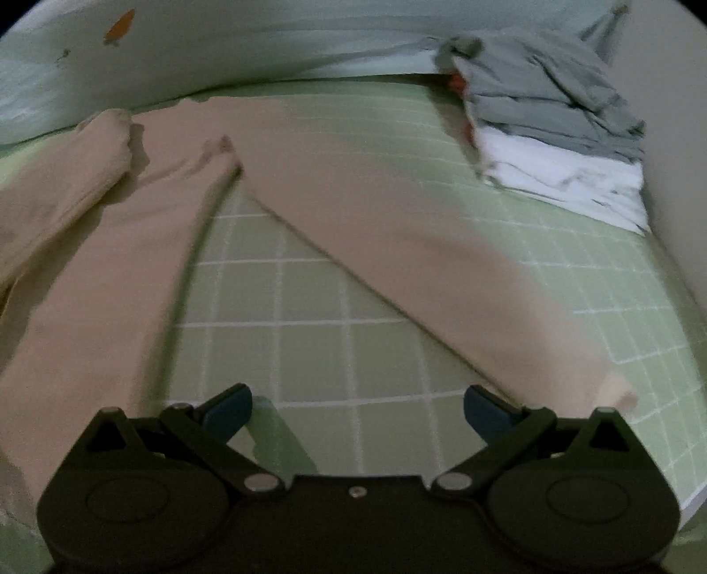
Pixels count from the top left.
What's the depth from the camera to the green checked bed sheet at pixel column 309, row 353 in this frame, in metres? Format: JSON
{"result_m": 0.167}
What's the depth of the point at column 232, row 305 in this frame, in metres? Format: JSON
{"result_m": 0.178}
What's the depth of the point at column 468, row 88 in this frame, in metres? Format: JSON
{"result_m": 0.291}
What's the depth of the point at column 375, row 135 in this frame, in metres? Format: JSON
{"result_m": 0.319}
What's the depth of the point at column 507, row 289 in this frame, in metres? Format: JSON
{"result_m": 0.209}
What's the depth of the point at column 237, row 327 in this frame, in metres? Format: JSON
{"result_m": 0.170}
